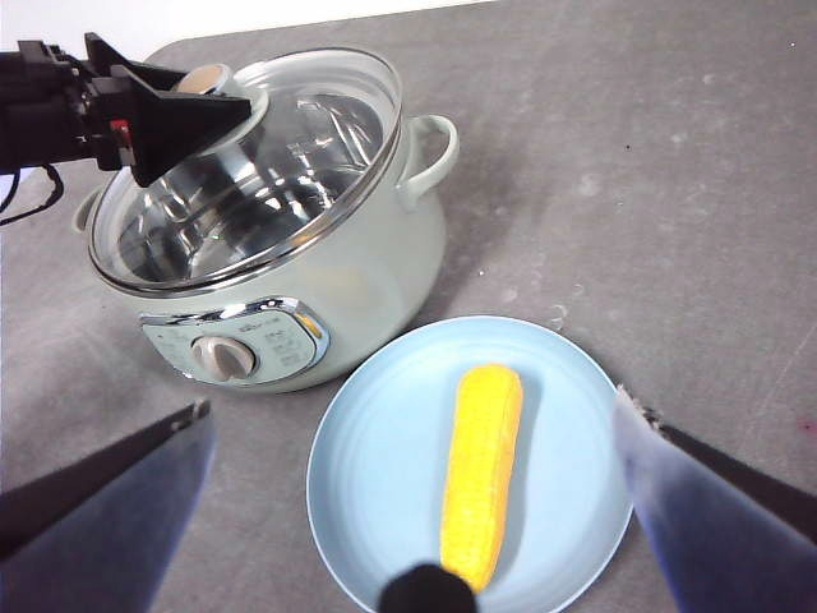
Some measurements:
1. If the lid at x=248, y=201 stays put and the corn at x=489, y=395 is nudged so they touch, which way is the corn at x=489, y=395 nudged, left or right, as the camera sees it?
left
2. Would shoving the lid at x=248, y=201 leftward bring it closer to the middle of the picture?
no
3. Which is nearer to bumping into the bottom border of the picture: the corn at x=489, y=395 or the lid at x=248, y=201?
the corn
